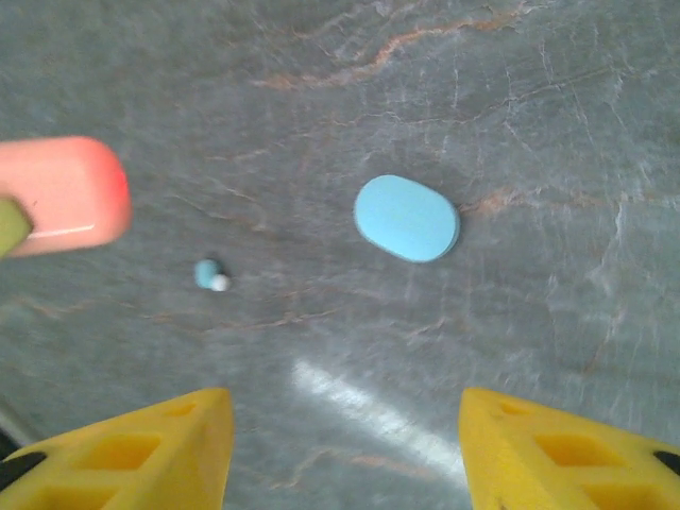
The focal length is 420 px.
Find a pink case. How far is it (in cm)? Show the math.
Location: (64, 193)
Endpoints: (58, 138), (67, 249)
Apparent size = √((67 − 58)² + (249 − 138)²) = 111 px
True size ≈ 4.4 cm
Depth = focal length × true size ÷ apparent size = 420 × 4.4 ÷ 111 = 16.6 cm
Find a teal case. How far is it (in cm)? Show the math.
Location: (406, 218)
Endpoints: (358, 195), (454, 243)
Apparent size = √((454 − 358)² + (243 − 195)²) = 107 px
True size ≈ 6.1 cm
Depth = focal length × true size ÷ apparent size = 420 × 6.1 ÷ 107 = 23.9 cm
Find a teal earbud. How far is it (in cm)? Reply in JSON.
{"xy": [210, 274], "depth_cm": 30.5}
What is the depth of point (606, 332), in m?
0.21
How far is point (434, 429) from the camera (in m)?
0.25
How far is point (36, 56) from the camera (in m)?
0.40
